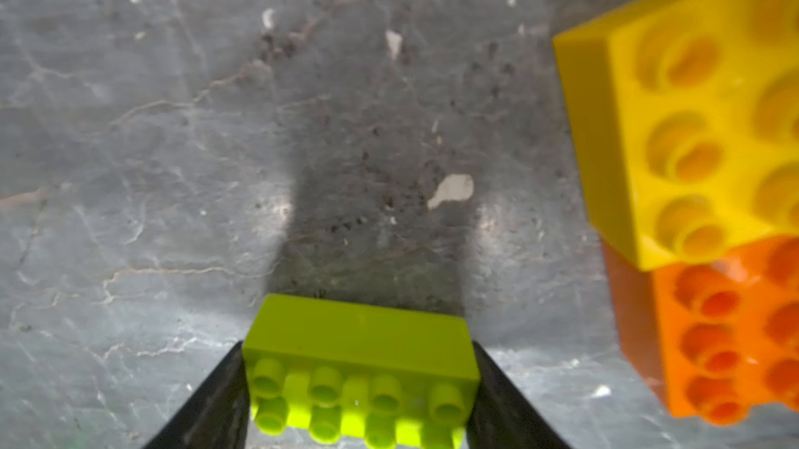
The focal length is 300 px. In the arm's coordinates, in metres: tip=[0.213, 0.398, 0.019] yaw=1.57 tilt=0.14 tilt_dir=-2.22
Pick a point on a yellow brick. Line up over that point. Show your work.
Yellow brick: pixel (688, 111)
Going straight down, the gripper lands at: (362, 355)
Error right in the picture ≈ 0.058 m
Error up in the picture ≈ 0.074 m
Picture right, in the arm's axes = (cos(yaw), sin(yaw)) = (cos(1.57), sin(1.57)) = (0.001, 1.000)
Picture up, in the arm's axes = (-sin(yaw), cos(yaw)) = (-1.000, 0.001)
Move = error right · picture right + error up · picture up = 0.058 · (0.001, 1.000) + 0.074 · (-1.000, 0.001) = (-0.074, 0.058) m
Goal = tip + move = (0.213, 0.398) + (-0.074, 0.058) = (0.139, 0.456) m
Length of the move = √((-0.074)² + 0.058²) = 0.094 m
Lined up to begin with (within 0.02 m)? 0.094 ≥ 0.02, so no
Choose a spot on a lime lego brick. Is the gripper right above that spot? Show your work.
Lime lego brick: pixel (360, 362)
Going straight down, the gripper lands at: (362, 355)
Error right in the picture ≈ 0.001 m
Error up in the picture ≈ 0.012 m (measured in the arm's xy plane; from this camera angle, the point appears below the landing spot)
Picture right, in the arm's axes = (cos(yaw), sin(yaw)) = (cos(1.57), sin(1.57)) = (0.001, 1.000)
Picture up, in the arm's axes = (-sin(yaw), cos(yaw)) = (-1.000, 0.001)
Move = error right · picture right + error up · picture up = 0.001 · (0.001, 1.000) + 0.012 · (-1.000, 0.001) = (-0.012, 0.001) m
Goal = tip + move = (0.213, 0.398) + (-0.012, 0.001) = (0.201, 0.399) m
Length of the move = √((-0.012)² + 0.001²) = 0.012 m
Lined up (within 0.02 m)? 0.012 < 0.02, so yes
